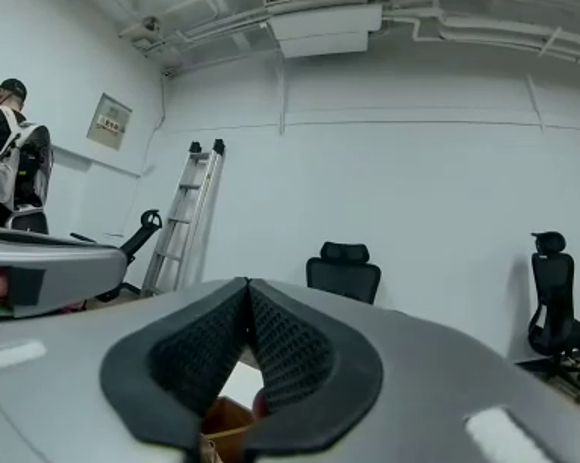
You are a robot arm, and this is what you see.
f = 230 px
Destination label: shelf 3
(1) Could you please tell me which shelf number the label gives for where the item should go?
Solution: The item should go on shelf 3.
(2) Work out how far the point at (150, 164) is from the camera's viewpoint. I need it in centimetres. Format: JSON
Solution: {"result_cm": 81.8}
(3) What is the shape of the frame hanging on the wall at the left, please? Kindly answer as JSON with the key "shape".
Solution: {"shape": "rectangular"}
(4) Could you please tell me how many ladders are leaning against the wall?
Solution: There is one ladder leaning against the wall.
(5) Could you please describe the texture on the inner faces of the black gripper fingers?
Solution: A mesh-like grid texture
